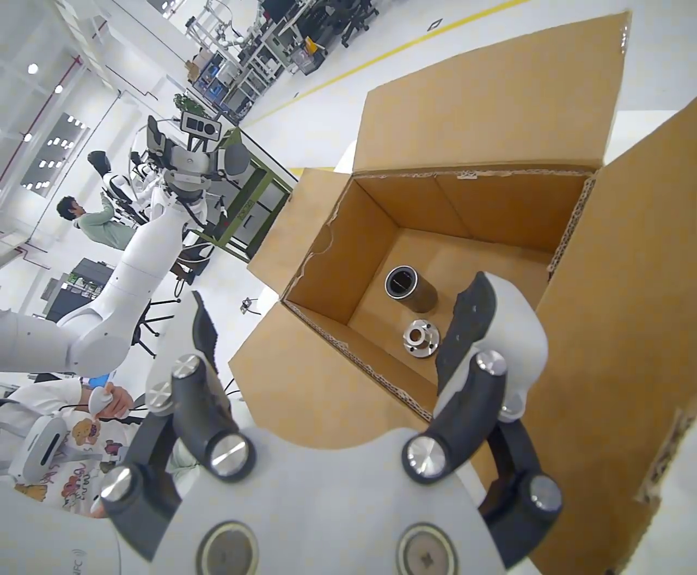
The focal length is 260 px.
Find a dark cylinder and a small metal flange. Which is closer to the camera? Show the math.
Dark cylinder: at (410, 288), depth ≈ 35.1 cm
Small metal flange: at (419, 338), depth ≈ 38.7 cm
Comparison: 35.1 < 38.7
Closer to the camera: dark cylinder
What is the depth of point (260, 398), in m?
0.310
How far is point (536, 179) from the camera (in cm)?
21.9
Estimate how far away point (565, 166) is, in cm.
19.4
